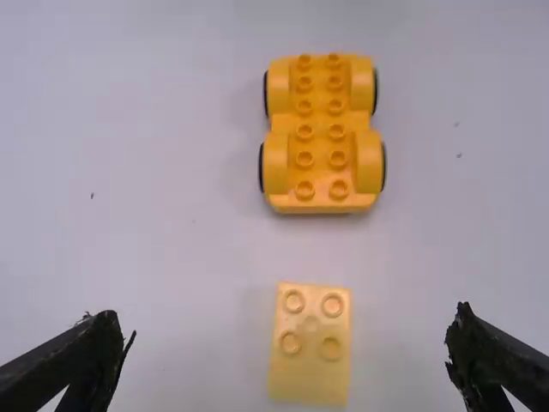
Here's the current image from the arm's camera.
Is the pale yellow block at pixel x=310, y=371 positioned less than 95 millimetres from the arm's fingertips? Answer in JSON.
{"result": true}
